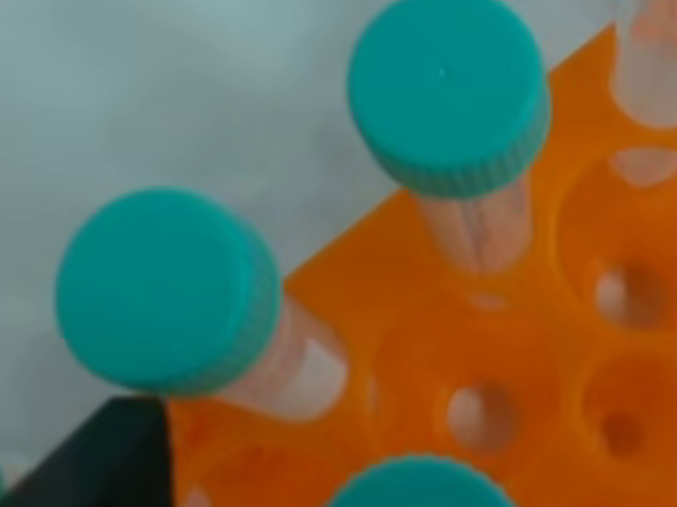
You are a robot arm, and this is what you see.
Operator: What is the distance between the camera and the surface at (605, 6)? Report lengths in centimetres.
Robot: 24 centimetres or so.
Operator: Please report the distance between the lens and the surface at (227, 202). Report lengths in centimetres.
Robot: Maybe 24 centimetres.
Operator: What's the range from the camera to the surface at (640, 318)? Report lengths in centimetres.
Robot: I'd estimate 22 centimetres.
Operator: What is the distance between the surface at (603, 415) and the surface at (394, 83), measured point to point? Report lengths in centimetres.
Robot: That's roughly 8 centimetres.
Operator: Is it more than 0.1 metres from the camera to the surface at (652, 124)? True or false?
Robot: true
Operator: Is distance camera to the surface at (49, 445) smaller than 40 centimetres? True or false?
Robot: true
